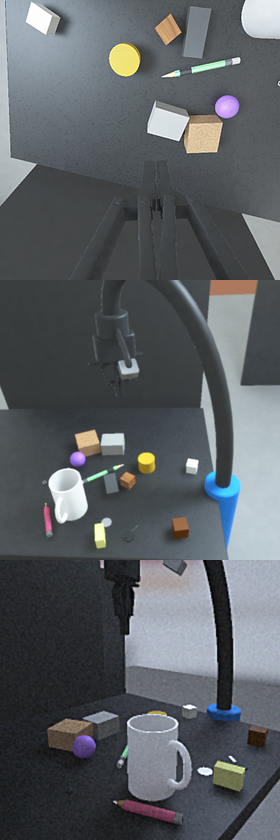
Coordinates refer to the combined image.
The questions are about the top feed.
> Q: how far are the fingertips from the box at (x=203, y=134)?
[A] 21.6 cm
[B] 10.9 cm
[A] 21.6 cm
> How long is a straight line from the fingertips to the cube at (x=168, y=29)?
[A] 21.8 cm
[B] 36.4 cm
[A] 21.8 cm
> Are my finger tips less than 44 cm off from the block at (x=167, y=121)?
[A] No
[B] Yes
[B] Yes
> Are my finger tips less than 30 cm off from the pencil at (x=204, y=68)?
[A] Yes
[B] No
[A] Yes
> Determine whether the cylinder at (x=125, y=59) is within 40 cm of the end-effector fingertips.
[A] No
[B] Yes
[B] Yes
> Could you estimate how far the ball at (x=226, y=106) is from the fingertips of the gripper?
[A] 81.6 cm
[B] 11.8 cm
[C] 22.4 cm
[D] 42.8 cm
[C] 22.4 cm
